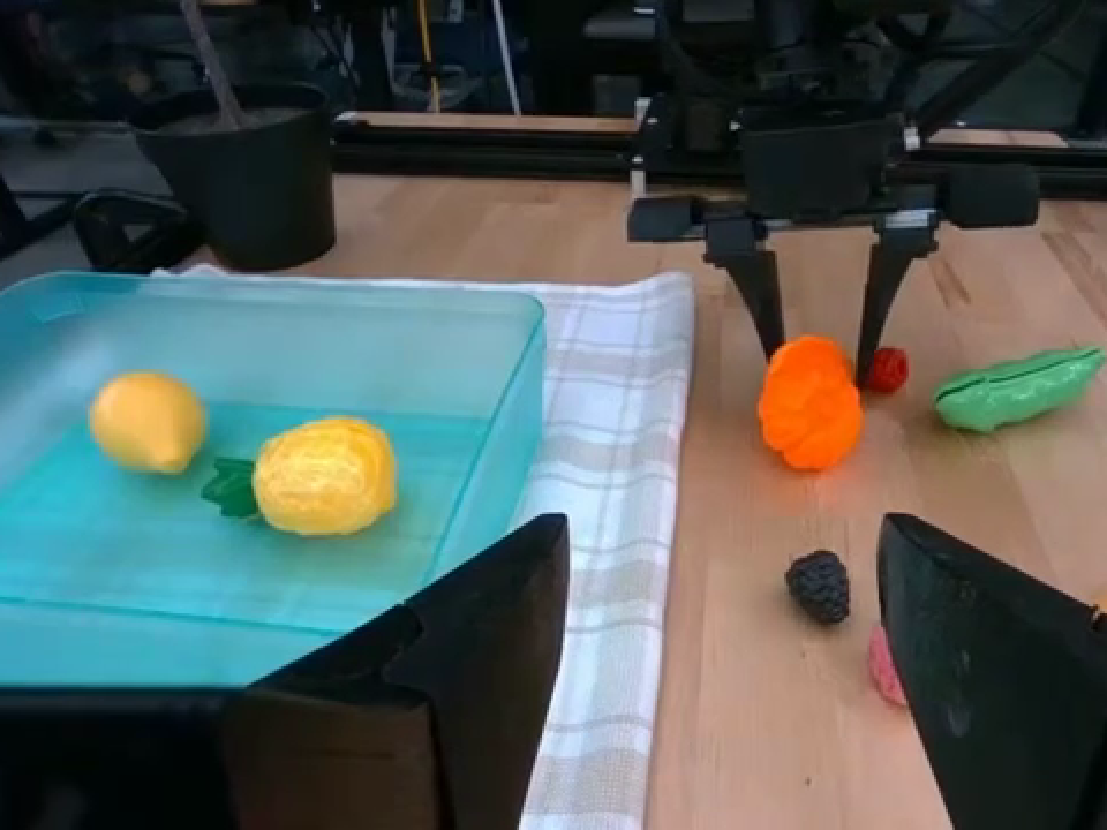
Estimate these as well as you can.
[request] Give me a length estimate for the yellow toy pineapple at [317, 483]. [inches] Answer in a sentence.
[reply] Physically, the yellow toy pineapple at [317, 483] is about 3.0 in in length.
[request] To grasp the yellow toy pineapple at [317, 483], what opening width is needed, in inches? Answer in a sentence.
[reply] The physical width of the yellow toy pineapple at [317, 483] comes out to 1.6 in.
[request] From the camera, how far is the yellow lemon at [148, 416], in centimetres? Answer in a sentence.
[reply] The camera sees the yellow lemon at [148, 416] at a depth of 31.7 cm.
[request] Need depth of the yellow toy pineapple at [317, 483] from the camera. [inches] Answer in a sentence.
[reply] Looking through the camera, the yellow toy pineapple at [317, 483] is about 11.1 in away.
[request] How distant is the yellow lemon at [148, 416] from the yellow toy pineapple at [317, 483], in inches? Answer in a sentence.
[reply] Measured in 3D, the distance from the yellow toy pineapple at [317, 483] to the yellow lemon at [148, 416] is 3.9 in.
